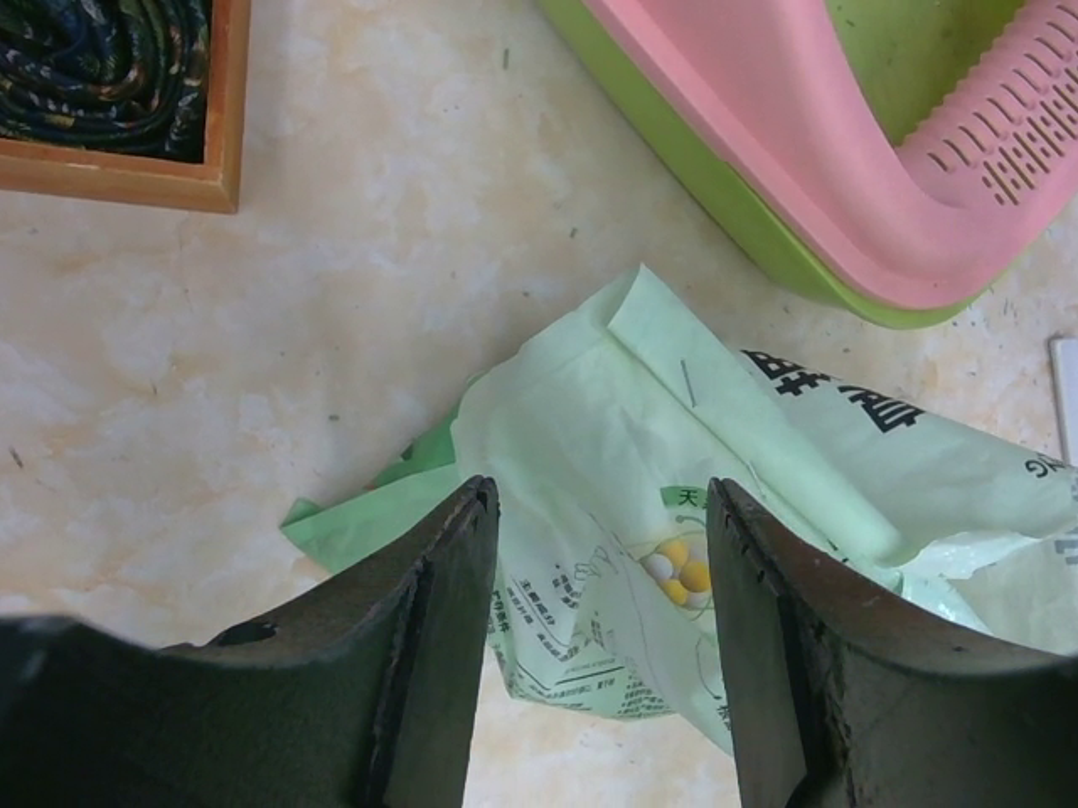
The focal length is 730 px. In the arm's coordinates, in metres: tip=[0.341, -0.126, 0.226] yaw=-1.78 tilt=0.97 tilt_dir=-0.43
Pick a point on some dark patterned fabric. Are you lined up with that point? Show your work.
Dark patterned fabric: pixel (76, 74)
Going straight down, the gripper lands at: (537, 485)
Gap right in the image ≈ -0.146 m
Gap up in the image ≈ 0.138 m
Image right, in the arm's axes = (cos(yaw), sin(yaw)) = (cos(-1.78), sin(-1.78)) = (-0.208, -0.978)
Image up, in the arm's axes = (-sin(yaw), cos(yaw)) = (0.978, -0.208)
Move = gap right × image right + gap up × image up = -0.146 × (-0.208, -0.978) + 0.138 × (0.978, -0.208) = (0.165, 0.114) m
New position = tip + move = (0.341, -0.126) + (0.165, 0.114) = (0.506, -0.012) m
Distance to move = √(0.165² + 0.114²) = 0.201 m
Lined up (within 0.02 m)? 0.201 ≥ 0.02, so no
